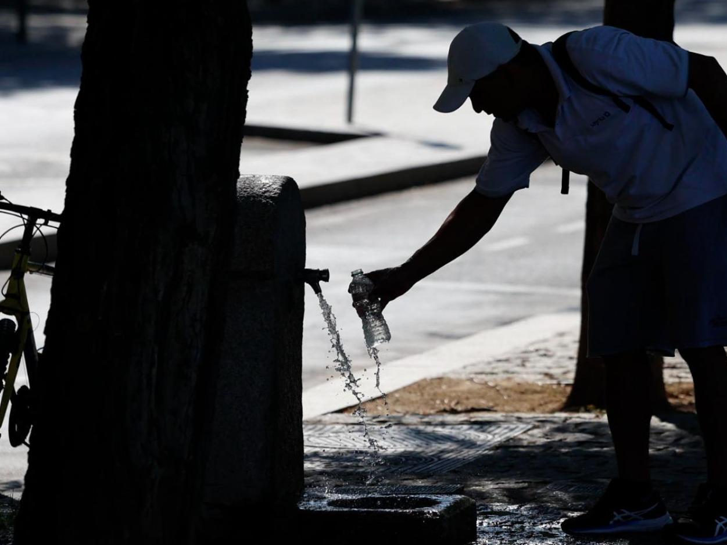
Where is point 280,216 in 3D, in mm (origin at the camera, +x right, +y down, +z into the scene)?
(-238, -162, 9913)

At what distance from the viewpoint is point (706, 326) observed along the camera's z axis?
962cm

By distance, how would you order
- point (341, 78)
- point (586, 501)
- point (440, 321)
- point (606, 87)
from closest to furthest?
point (606, 87)
point (586, 501)
point (440, 321)
point (341, 78)

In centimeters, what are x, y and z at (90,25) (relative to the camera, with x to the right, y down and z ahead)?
(-63, -57, 799)

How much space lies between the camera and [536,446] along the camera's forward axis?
42.3 feet

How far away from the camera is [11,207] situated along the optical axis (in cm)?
1134

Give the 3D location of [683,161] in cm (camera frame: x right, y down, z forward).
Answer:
(89, -31, 958)

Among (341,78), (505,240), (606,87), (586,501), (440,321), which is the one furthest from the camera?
(341,78)

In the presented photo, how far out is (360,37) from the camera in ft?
221

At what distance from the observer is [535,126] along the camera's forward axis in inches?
373

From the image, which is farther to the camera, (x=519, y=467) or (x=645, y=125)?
(x=519, y=467)

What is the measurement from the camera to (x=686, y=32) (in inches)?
2741

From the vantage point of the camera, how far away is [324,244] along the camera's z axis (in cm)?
2545

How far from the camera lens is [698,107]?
376 inches

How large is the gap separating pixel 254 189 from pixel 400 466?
274 cm

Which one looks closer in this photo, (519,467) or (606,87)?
(606,87)

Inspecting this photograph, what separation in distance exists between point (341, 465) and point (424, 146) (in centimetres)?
2315

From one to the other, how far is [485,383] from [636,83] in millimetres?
7186

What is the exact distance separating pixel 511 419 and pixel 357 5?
21879mm

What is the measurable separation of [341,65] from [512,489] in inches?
1702

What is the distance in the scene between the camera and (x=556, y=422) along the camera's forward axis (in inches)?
545

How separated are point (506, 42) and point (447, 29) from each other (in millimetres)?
64780

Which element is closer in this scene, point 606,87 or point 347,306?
point 606,87
